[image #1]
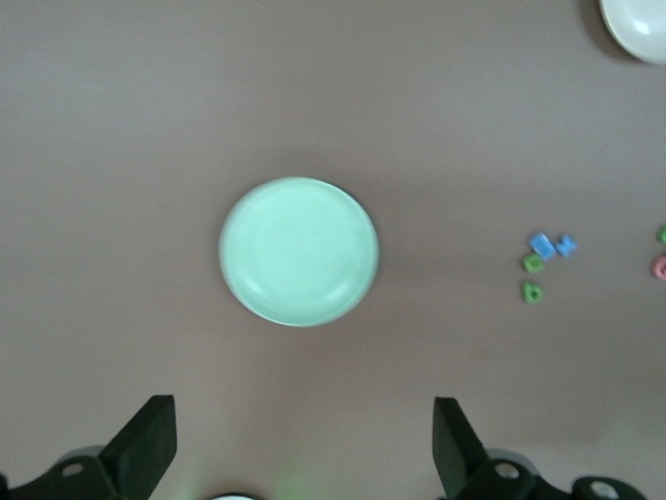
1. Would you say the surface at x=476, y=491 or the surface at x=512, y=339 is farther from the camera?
The surface at x=512, y=339
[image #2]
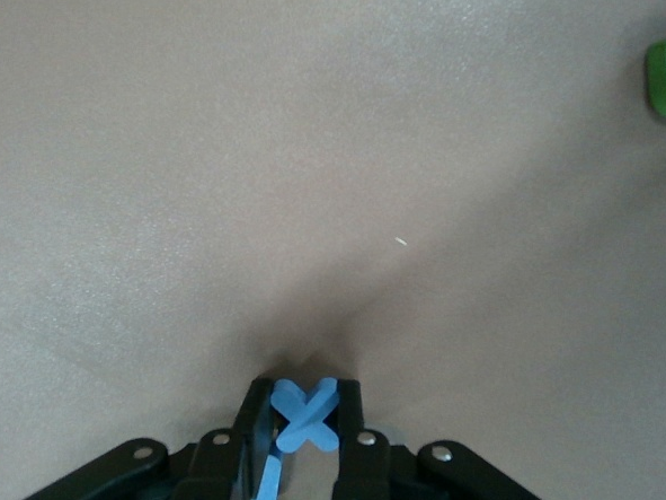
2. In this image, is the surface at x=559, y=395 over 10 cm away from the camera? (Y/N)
Y
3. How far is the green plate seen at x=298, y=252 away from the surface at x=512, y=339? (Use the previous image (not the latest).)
36.0 cm
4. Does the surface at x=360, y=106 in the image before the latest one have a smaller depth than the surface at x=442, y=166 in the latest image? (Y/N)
N
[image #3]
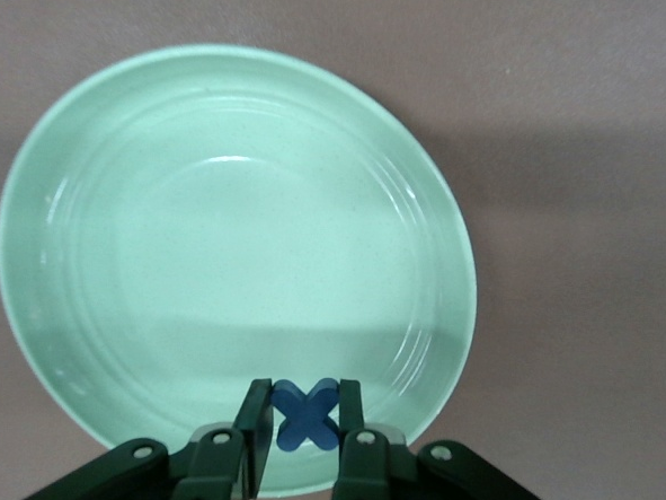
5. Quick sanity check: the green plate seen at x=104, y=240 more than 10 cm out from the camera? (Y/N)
Y
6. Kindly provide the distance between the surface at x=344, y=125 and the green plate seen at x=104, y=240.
12.1 cm
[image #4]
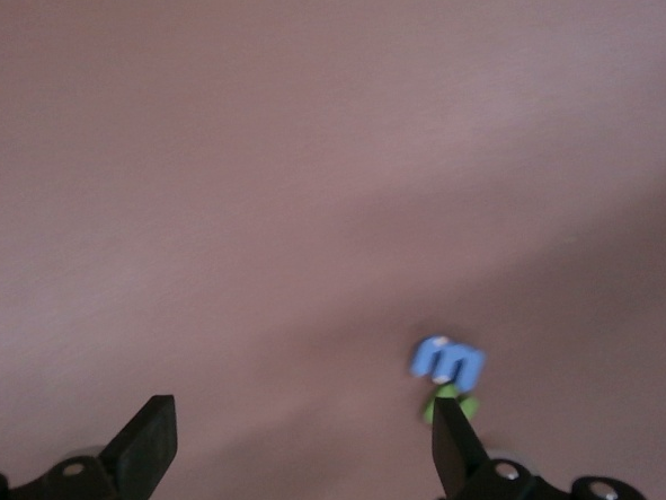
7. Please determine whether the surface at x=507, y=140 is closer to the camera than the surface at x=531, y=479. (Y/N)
N
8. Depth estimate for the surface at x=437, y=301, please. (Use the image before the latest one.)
18.3 cm
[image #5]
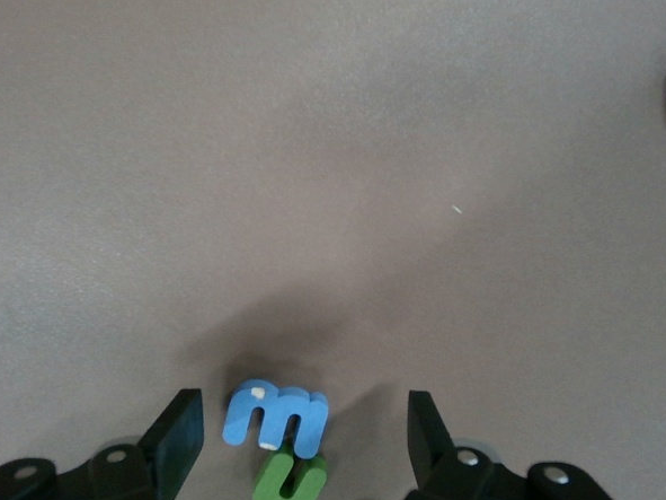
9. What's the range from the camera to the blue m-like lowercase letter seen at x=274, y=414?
15.9 cm
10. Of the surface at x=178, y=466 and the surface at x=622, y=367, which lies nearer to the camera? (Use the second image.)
The surface at x=178, y=466
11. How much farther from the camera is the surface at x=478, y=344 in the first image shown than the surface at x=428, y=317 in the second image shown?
51.6 cm
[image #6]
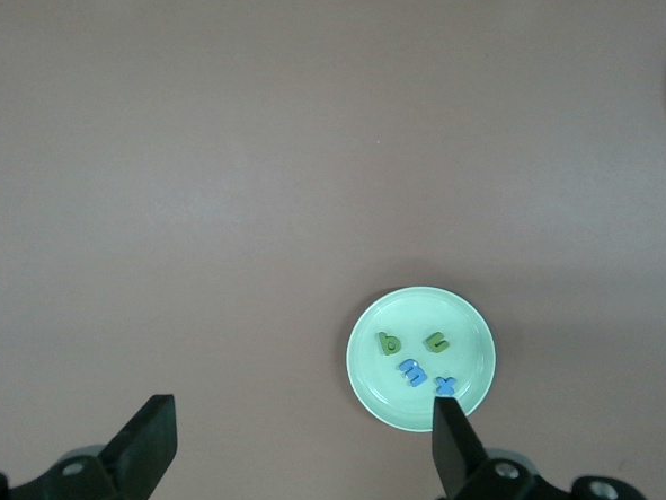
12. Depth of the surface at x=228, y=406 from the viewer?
62.5 cm
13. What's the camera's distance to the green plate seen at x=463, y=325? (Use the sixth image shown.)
60.4 cm
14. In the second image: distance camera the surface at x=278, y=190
14.4 cm
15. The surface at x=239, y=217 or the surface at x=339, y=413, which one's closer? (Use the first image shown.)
The surface at x=239, y=217
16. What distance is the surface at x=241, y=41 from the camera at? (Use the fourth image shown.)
24.7 cm
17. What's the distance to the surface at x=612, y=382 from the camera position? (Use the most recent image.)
60.8 cm
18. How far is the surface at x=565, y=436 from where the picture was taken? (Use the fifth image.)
18.1 cm
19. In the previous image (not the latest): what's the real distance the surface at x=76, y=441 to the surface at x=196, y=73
14.2 cm
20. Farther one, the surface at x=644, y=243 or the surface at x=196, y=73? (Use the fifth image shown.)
The surface at x=644, y=243
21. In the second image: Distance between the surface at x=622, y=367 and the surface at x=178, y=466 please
15.1 cm
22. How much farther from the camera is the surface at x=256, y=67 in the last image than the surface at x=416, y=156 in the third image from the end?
35.5 cm
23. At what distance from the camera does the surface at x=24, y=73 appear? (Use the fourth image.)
23.8 cm
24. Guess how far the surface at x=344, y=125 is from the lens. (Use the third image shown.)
16.8 cm
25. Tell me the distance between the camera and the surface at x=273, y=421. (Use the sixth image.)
62.4 cm
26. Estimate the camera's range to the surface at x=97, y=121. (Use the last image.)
61.7 cm
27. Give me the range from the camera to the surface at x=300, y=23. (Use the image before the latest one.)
15.0 cm
